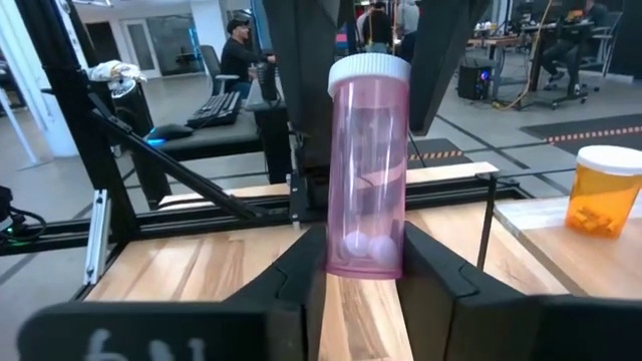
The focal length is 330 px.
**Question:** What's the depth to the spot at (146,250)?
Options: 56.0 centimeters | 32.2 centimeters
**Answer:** 56.0 centimeters

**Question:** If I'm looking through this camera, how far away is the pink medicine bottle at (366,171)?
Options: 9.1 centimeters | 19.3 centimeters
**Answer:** 9.1 centimeters

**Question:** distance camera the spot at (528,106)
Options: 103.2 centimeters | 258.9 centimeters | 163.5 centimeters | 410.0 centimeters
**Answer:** 410.0 centimeters

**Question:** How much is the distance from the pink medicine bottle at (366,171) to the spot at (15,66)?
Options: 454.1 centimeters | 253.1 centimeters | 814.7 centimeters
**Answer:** 454.1 centimeters

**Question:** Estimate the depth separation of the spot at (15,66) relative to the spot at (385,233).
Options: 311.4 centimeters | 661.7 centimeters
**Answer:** 311.4 centimeters

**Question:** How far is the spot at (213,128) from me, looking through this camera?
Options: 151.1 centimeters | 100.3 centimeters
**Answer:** 100.3 centimeters

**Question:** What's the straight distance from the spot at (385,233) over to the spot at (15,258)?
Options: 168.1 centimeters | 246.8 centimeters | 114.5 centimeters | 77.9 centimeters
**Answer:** 77.9 centimeters

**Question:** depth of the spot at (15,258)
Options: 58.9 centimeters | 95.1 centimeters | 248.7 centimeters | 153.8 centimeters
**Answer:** 58.9 centimeters

